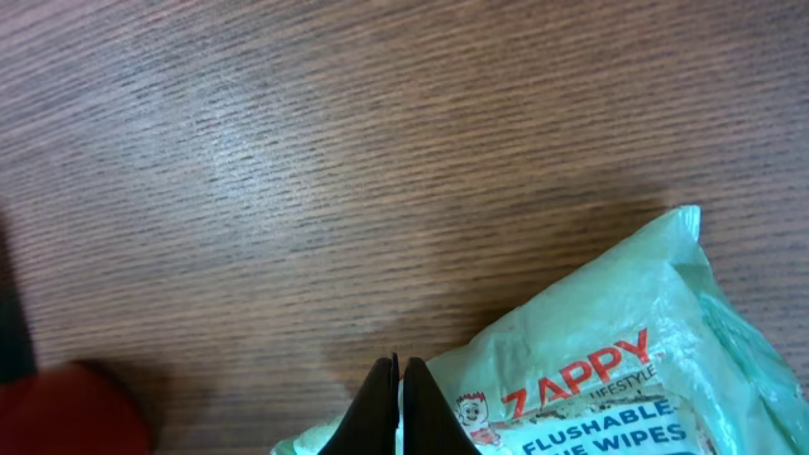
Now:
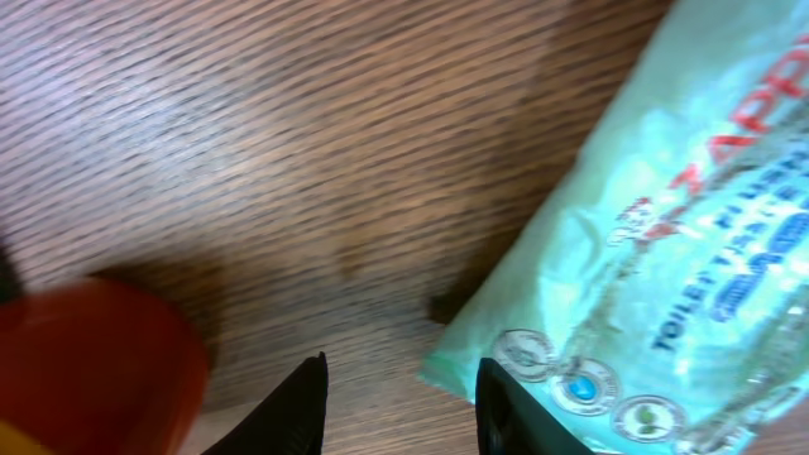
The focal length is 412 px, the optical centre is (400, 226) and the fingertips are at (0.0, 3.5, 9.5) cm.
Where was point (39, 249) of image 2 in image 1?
[50, 335]
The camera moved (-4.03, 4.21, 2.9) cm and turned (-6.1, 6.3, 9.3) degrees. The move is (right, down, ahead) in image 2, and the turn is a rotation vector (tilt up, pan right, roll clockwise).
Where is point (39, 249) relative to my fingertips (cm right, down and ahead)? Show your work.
Match in image 1: (50, 335)
Lens distortion: small
Without the rotation = (50, 335) rotated by (6.1, -6.3, -9.3) degrees = (-2, 360)
Disparity in y = 360 - 249 = 111 px
Pixels from centre = 360 - 226 = 134 px
Depth = (focal length * move down - pixels from centre * move ahead) / disparity = (412 * 4.21 - 134 * 2.9) / 111 = (1734.52 - 388.6) / 111 = 1345.92 / 111 = 12.1 cm
Right of the camera ~ -10.8 cm
Down from the camera ~ 0.7 cm
From the fingertips = (right, down, depth) - fingertips = (-10.8, 0.7, 12.1) - (0.0, 3.5, 9.5) = (-10.8, -2.8, 2.6) cm
Would the fingertips close on that exact spot? no
